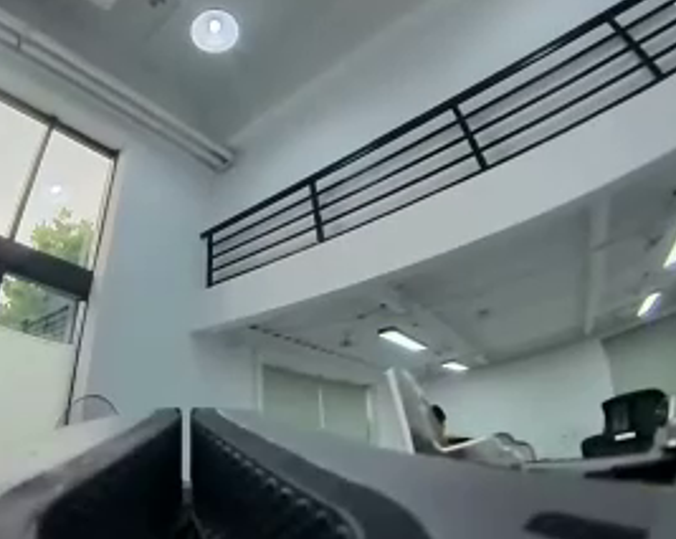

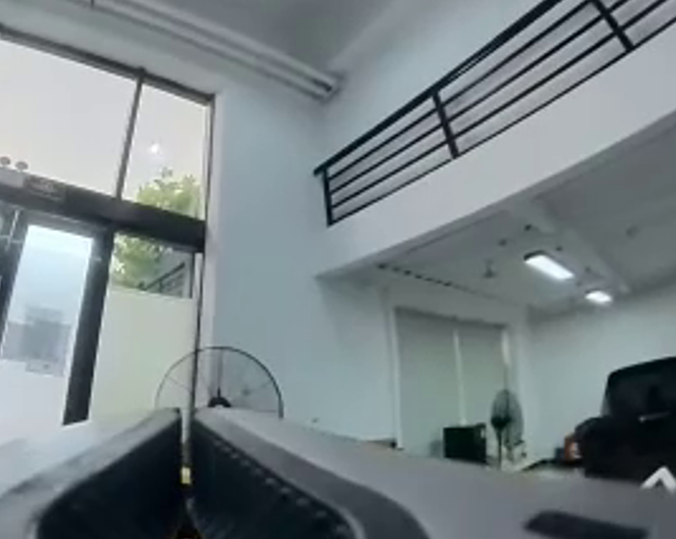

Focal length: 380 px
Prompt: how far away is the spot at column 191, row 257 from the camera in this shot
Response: 11.7 feet

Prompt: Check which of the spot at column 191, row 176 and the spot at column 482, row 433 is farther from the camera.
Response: The spot at column 482, row 433

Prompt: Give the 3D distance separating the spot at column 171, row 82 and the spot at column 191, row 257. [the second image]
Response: 7.3 feet

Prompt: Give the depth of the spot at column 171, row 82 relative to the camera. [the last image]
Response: 12.7 feet

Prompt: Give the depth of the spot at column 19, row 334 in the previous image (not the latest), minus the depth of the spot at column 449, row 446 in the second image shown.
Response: -8.4 feet

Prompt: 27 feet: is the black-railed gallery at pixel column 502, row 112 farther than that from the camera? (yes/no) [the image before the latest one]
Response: No

